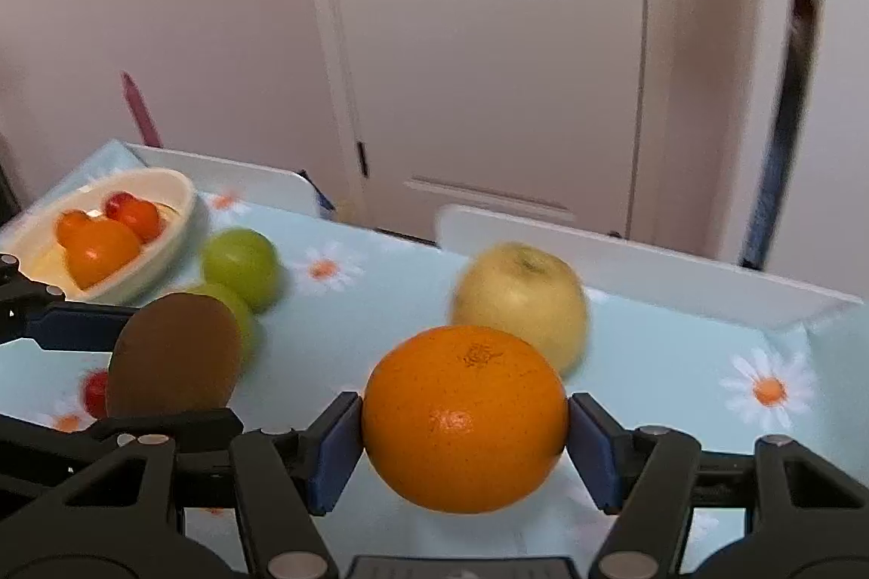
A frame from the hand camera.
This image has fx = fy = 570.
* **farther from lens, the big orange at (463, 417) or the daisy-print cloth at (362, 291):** daisy-print cloth
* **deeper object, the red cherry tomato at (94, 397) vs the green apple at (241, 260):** green apple
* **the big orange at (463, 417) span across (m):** 0.048
